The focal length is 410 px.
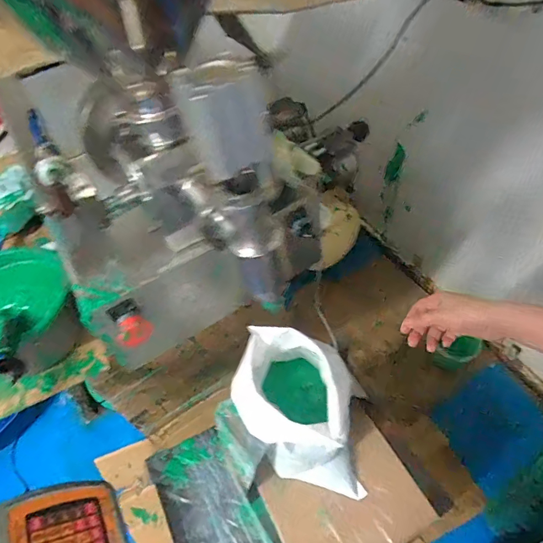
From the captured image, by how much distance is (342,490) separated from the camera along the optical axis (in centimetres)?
65.3

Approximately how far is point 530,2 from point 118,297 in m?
0.868

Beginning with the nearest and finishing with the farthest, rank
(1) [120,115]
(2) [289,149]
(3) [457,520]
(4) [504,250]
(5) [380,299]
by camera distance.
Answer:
(1) [120,115], (2) [289,149], (3) [457,520], (4) [504,250], (5) [380,299]

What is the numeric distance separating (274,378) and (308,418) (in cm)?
8.5

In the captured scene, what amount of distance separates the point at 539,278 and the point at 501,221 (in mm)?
206

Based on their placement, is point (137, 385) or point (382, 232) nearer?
point (137, 385)

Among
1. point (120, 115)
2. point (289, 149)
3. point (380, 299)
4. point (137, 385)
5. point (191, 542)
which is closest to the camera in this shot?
point (120, 115)

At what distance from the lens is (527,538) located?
961 millimetres

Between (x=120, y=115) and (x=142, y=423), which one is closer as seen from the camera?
(x=120, y=115)

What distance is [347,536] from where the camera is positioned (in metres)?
0.626

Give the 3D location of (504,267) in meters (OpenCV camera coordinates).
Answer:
(0.755, -0.013, 1.336)

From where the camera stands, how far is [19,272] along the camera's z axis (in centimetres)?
60.9

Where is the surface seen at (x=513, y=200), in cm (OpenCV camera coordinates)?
(72.6, -21.3, 123.8)

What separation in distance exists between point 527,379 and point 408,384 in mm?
340

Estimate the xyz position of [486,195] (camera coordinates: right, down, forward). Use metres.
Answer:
(0.687, -0.244, 1.318)

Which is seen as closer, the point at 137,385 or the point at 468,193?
the point at 137,385

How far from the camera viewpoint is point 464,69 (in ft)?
3.314

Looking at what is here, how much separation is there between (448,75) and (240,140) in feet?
3.410

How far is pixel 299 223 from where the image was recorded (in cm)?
57.4

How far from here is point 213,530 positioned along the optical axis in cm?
64.7

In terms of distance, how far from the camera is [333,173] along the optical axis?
136.9cm

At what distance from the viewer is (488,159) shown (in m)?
1.233

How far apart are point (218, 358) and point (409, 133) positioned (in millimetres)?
859
